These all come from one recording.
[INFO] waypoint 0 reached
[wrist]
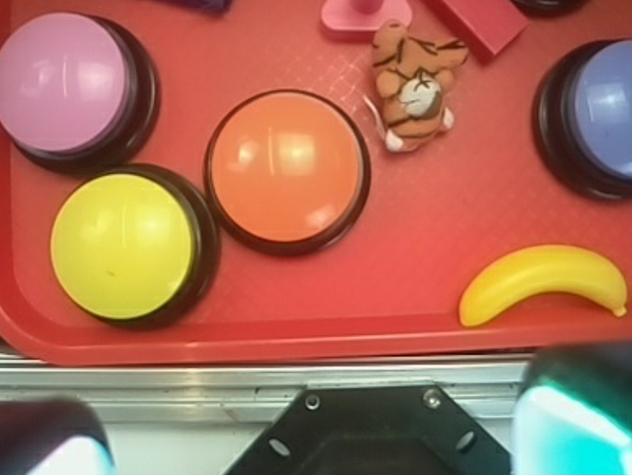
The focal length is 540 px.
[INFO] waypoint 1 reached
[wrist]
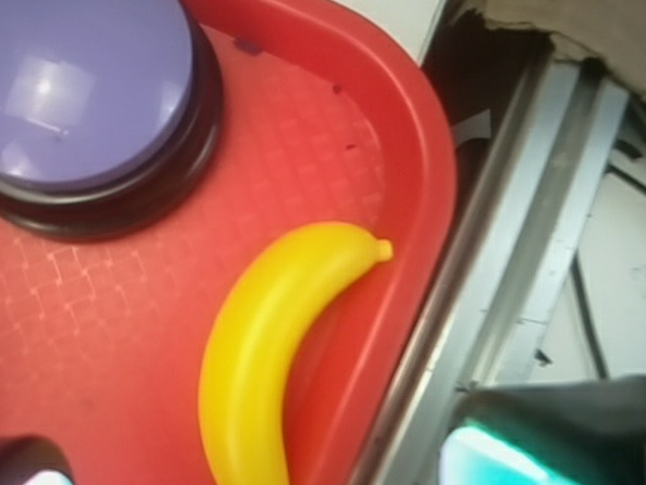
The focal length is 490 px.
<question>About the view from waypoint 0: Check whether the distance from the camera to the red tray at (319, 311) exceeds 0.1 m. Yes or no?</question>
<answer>yes</answer>
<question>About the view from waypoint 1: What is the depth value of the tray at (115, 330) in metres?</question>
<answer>0.141</answer>
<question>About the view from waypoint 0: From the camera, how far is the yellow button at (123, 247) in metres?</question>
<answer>0.258</answer>
